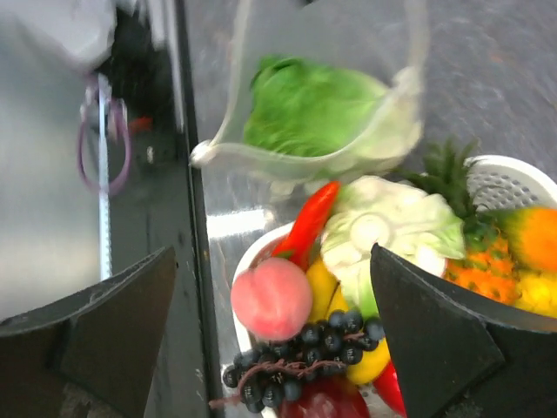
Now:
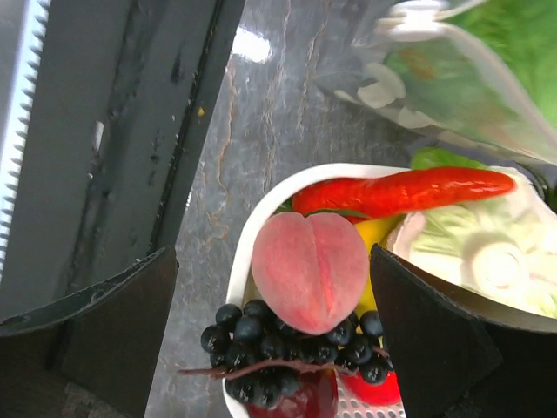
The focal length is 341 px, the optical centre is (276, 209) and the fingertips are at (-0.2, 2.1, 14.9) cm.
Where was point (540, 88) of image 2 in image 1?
[325, 133]
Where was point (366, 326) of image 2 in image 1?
[331, 321]
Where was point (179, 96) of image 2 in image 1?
[187, 251]
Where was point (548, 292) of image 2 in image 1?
[421, 230]
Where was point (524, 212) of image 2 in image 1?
[376, 194]
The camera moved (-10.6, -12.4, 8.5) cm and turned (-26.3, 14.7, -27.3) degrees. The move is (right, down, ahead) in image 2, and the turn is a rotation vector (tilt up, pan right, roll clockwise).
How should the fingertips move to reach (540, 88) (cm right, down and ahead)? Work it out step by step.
Same point in image 1: (325, 133)
Lens distortion: small
Corrected for the turn = (325, 133) rotated by (26.3, -14.7, 27.3) degrees = (318, -36)
Parallax in x = 318 − 540 = -222 px
Pixels from centre = 318 − 276 = 42 px
Depth = (focal length × move right − pixels from centre × move ahead) ÷ parallax = (341 × (-10.6) − 42 × 8.5) ÷ (-222) = (-3614.6 − 357) ÷ (-222) = -3971.6 ÷ (-222) = 17.9 cm
Right of the camera ≈ 14.0 cm
Down from the camera ≈ -6.5 cm
Offset = (right, down, depth) − fingertips = (14.0, -6.5, 17.9) − (-0.2, 2.1, 14.9) = (14.2, -8.6, 3.0) cm
Between the fingers? no
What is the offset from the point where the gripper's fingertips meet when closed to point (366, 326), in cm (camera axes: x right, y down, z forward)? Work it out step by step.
Same point in image 1: (331, 321)
Lens distortion: small
Corrected for the turn = (331, 321) rotated by (26.3, -14.7, 27.3) degrees = (225, 157)
Parallax in y = 157 − 326 = -169 px
Pixels from centre = 157 − 209 = -52 px
Depth = (focal length × move down − pixels from centre × move ahead) ÷ parallax = (341 × (-12.4) − (-52) × 8.5) ÷ (-169) = (-4228.4 − (-442)) ÷ (-169) = -3786.4 ÷ (-169) = 22.4 cm
Right of the camera = (x − centre x) × depth ÷ focal length = (366 − 276) × 22.4 ÷ 341 = 5.9 cm
Down from the camera = (y − centre y) × depth ÷ focal length = (326 − 209) × 22.4 ÷ 341 = 7.7 cm
Offset = (right, down, depth) − fingertips = (5.9, 7.7, 22.4) − (-0.2, 2.1, 14.9) = (6.1, 5.6, 7.5) cm
Between the fingers? no
